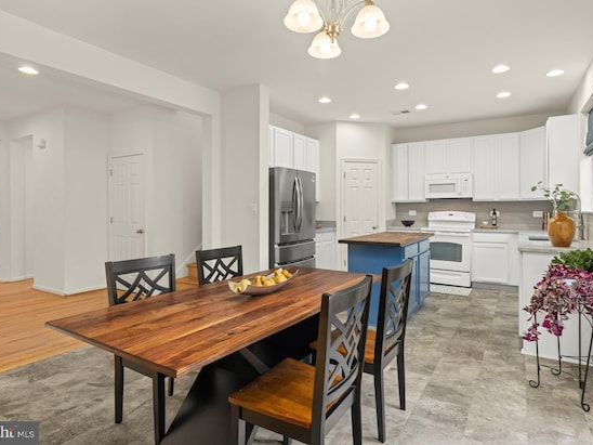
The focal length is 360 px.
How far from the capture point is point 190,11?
282 cm

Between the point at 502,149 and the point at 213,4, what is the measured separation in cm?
470

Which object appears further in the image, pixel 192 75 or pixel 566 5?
pixel 192 75

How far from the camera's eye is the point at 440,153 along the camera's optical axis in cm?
599

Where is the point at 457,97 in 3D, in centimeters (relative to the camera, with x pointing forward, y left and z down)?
(478, -216, -167)

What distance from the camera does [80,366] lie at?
2.92 metres

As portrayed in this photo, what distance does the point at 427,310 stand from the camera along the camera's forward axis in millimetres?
4276

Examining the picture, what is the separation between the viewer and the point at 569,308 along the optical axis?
2212 millimetres

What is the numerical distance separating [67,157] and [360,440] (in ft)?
18.1

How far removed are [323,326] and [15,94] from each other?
548 centimetres

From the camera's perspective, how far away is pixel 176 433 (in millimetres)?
1706

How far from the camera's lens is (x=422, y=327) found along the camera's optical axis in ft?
12.0

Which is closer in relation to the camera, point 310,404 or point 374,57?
point 310,404

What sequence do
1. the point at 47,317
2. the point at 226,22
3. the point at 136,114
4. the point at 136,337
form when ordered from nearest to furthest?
the point at 136,337 → the point at 226,22 → the point at 47,317 → the point at 136,114

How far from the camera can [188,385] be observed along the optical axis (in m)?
2.56

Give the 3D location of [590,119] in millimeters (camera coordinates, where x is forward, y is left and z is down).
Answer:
(3761, -3151, -1101)

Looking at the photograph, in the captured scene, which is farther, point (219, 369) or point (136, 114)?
point (136, 114)

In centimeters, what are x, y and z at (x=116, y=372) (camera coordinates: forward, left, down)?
(209, 101, 84)

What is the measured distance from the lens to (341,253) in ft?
20.2

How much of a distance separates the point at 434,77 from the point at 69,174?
16.8 ft

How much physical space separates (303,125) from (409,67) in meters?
2.78

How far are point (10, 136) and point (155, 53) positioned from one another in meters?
4.32

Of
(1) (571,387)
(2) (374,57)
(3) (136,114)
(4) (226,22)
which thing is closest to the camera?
(1) (571,387)
